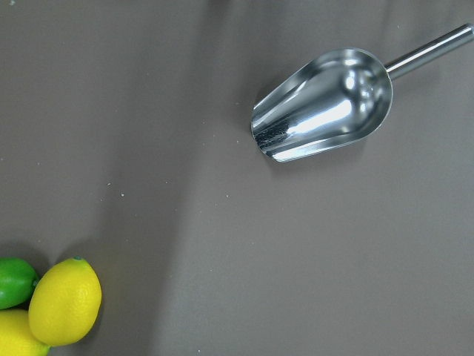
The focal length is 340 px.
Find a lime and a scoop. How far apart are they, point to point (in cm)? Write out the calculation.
Lime: at (15, 282), depth ≈ 34.8 cm
Scoop: at (326, 104), depth ≈ 36.7 cm
Difference across the image ≈ 37.1 cm
Depth difference = 36.7 − 34.8 = 1.9 cm
Distance = √(difference across the image² + depth difference²) = √(37.1² + 1.9²) = 37.1 cm
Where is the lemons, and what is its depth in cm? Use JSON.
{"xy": [65, 300], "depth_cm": 33.3}
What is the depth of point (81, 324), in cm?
34.0
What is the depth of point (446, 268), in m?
0.396
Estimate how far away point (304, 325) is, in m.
0.395
